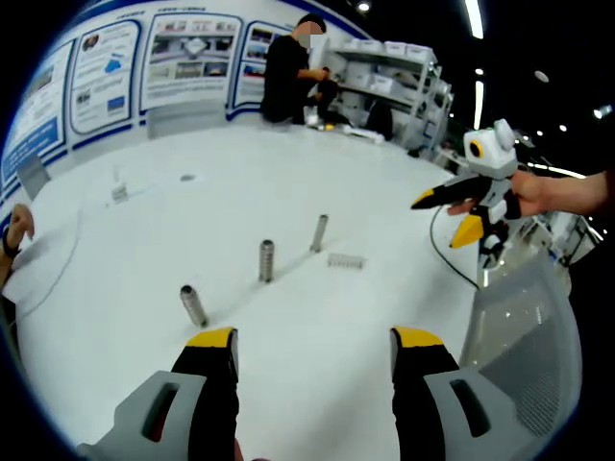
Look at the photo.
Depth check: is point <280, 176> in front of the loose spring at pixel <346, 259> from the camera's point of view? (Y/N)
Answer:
N
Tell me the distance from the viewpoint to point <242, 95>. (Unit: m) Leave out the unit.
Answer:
1.757
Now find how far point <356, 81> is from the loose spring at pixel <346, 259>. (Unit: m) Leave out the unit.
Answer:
2.830
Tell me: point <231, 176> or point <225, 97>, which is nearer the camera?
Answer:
point <231, 176>
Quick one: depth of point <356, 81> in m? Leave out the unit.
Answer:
2.107
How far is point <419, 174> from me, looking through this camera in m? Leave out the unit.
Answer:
0.845
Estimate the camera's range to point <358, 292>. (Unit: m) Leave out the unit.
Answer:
0.247
